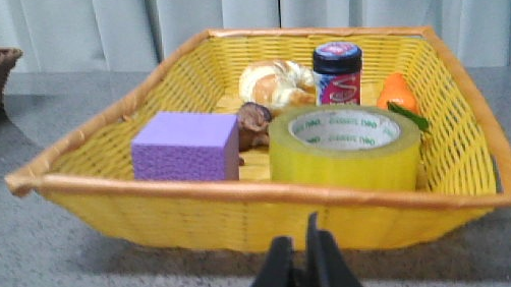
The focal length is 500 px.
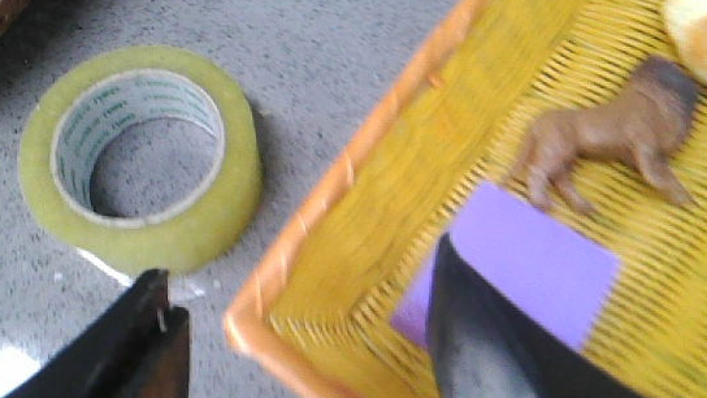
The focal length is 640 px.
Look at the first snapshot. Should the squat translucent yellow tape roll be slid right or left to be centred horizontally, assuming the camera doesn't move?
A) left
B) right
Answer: A
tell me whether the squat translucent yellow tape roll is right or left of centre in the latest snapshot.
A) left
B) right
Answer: A
